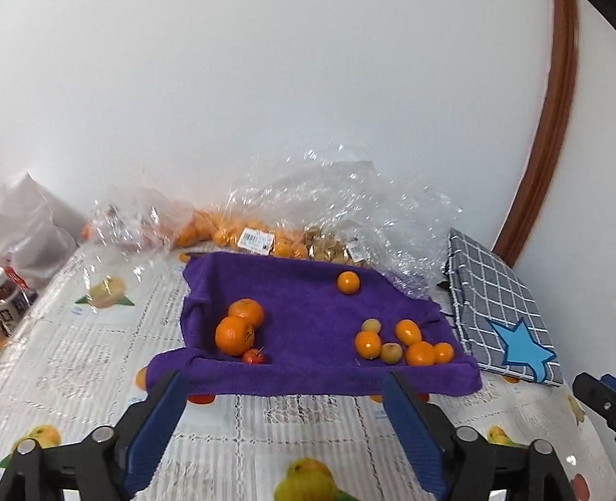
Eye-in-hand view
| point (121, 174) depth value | 500 millimeters. |
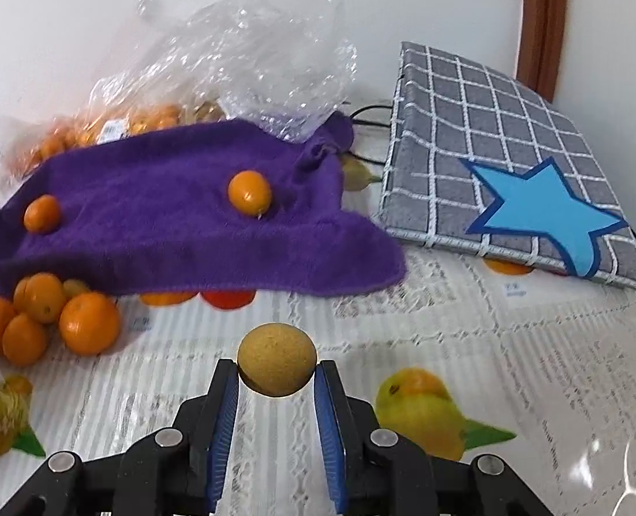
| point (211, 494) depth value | 57 millimeters. |
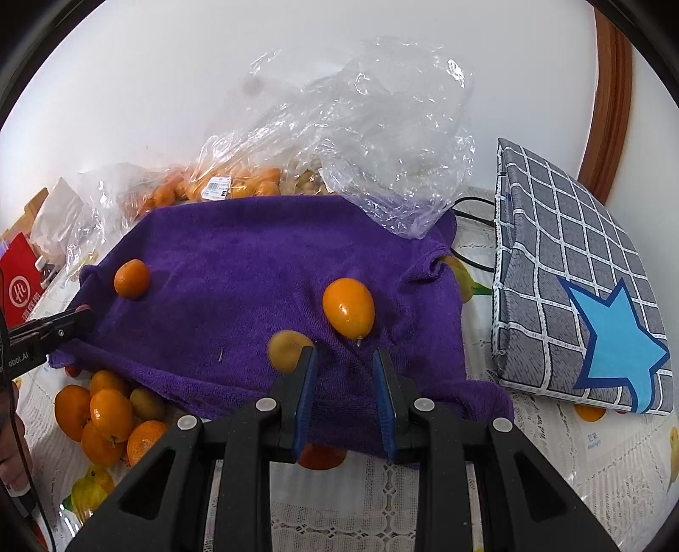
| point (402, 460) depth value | 63 millimeters. |
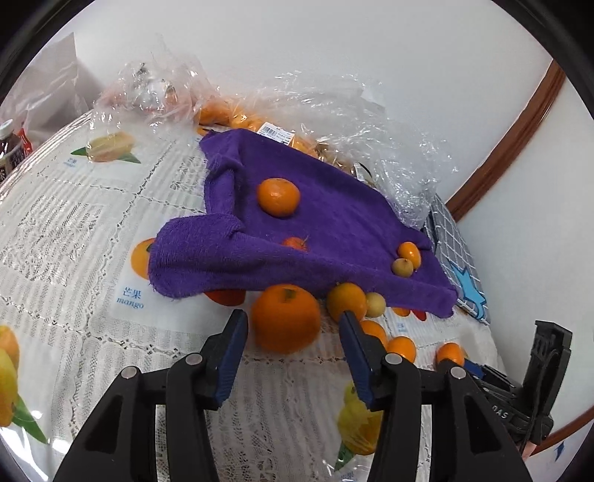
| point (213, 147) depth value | 239 millimeters. |
